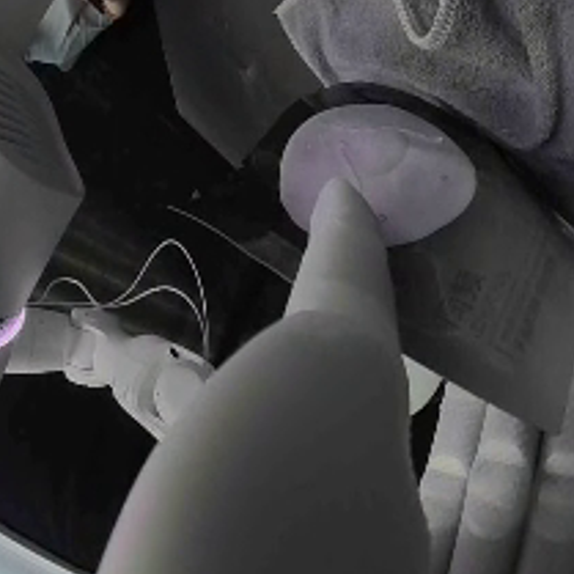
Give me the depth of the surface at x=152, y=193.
147.0 cm
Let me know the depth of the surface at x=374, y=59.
17.1 cm
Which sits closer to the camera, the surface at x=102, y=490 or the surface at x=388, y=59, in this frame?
the surface at x=388, y=59
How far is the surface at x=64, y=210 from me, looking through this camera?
31.8 cm
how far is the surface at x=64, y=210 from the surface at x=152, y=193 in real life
122.4 cm
